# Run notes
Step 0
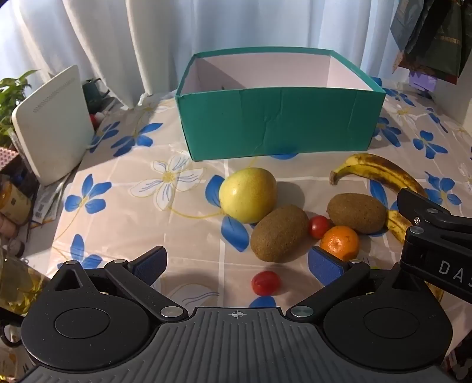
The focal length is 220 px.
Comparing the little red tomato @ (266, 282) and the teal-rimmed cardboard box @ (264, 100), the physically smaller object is the little red tomato.
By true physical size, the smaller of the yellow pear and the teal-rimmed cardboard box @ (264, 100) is the yellow pear.
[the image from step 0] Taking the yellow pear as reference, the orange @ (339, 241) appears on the right side in the photo.
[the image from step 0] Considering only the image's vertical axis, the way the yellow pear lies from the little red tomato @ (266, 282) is up.
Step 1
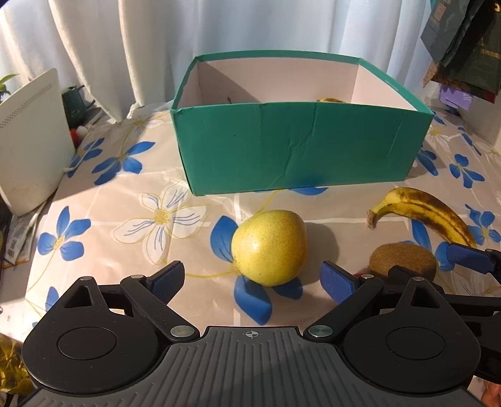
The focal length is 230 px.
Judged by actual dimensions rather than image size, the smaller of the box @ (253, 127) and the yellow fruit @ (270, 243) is the yellow fruit.
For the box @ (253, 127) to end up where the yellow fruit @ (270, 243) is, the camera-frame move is 12 mm to the right, 96 mm down and 35 mm back.
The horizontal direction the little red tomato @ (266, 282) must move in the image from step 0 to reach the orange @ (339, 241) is right.
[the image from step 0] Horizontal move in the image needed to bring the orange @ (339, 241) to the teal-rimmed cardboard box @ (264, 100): left.
